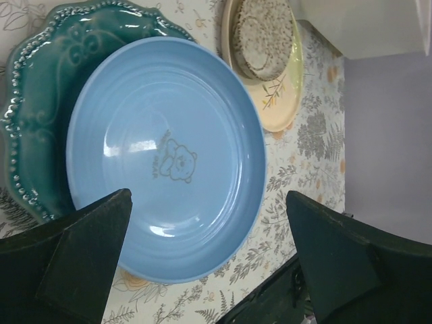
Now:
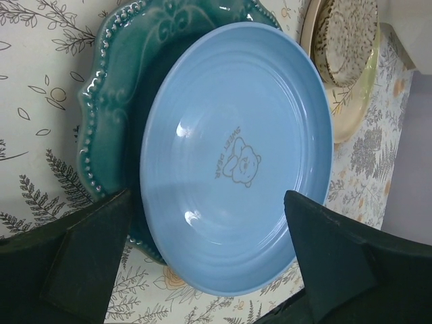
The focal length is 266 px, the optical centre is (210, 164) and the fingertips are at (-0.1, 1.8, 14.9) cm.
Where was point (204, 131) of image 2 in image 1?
[134, 139]
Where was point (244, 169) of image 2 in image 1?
[181, 167]
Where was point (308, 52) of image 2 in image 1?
[228, 54]
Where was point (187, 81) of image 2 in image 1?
[106, 96]
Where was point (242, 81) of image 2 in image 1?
[164, 89]
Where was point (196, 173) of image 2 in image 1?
[133, 176]
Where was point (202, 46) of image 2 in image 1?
[112, 64]
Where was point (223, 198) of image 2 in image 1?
[165, 196]
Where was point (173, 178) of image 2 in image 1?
[109, 184]
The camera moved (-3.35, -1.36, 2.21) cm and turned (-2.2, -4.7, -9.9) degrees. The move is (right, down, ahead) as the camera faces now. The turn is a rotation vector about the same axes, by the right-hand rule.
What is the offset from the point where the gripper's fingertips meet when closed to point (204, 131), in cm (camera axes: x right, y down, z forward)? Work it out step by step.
Same point in image 1: (134, 139)
Lens distortion: small
Without the rotation = (134, 139) rotated by (2.2, 4.7, 9.9) degrees = (163, 119)
Disparity in x = 163 - 204 = -41 px
Pixels from centre = 163 - 210 = -47 px
Depth = (focal length * move right - pixels from centre * move ahead) / disparity = (266 * (-3.35) - (-47) * 2.21) / (-41) = (-891.1 - (-103.87)) / (-41) = -787.23 / (-41) = 19.2 cm
Right of the camera = (x - centre x) * depth / focal length = (204 - 210) * 19.2 / 266 = -0.4 cm
Down from the camera = (y - centre y) * depth / focal length = (131 - 164) * 19.2 / 266 = -2.4 cm
From the fingertips = (right, down, depth) - fingertips = (-0.4, -2.4, 19.2) - (-0.1, 1.8, 14.9) = (-0.3, -4.2, 4.3) cm
If I closed now, would that point be between the fingertips? no
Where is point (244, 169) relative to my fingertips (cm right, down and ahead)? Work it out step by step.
Same point in image 1: (181, 167)
Lens distortion: small
Without the rotation = (181, 167) rotated by (2.2, 4.7, 9.9) degrees = (204, 154)
Disparity in x = 204 - 244 = -40 px
Pixels from centre = 204 - 210 = -6 px
Depth = (focal length * move right - pixels from centre * move ahead) / disparity = (266 * (-3.35) - (-6) * 2.21) / (-40) = (-891.1 - (-13.26)) / (-40) = -877.84 / (-40) = 21.9 cm
Right of the camera = (x - centre x) * depth / focal length = (244 - 210) * 21.9 / 266 = 2.8 cm
Down from the camera = (y - centre y) * depth / focal length = (169 - 164) * 21.9 / 266 = 0.4 cm
From the fingertips = (right, down, depth) - fingertips = (2.8, 0.4, 21.9) - (-0.1, 1.8, 14.9) = (2.9, -1.4, 7.0) cm
If I closed now, would that point be between the fingertips? no
